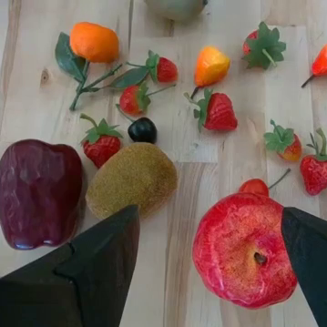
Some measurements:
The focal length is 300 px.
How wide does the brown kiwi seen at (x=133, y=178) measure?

Best guess: 6.7cm.

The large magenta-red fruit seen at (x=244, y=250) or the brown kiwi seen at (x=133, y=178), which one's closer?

It's the large magenta-red fruit.

